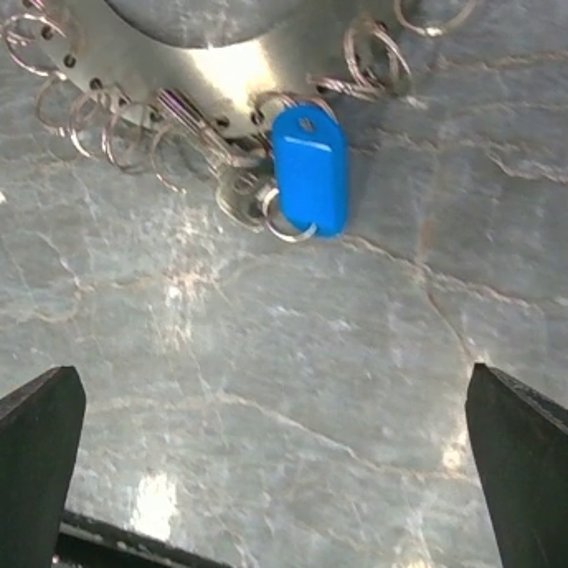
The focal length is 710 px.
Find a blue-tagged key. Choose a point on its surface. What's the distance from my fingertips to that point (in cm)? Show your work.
Where the fingertips would meet: pixel (272, 385), depth ≈ 14.9 cm
Blue-tagged key: pixel (307, 134), depth ≈ 20.1 cm
Forward = object depth − fingertip depth = 20.1 − 14.9 = 5.2 cm
Right of the fingertips ≈ 0.9 cm
Down from the fingertips ≈ -6.4 cm
Straight-line distance = √(forward² + right² + down²) = √(5.2² + 0.9² + (-6.4)²) = 8.3 cm
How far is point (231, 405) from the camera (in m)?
0.260
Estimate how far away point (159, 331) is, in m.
0.257
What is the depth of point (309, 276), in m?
0.237
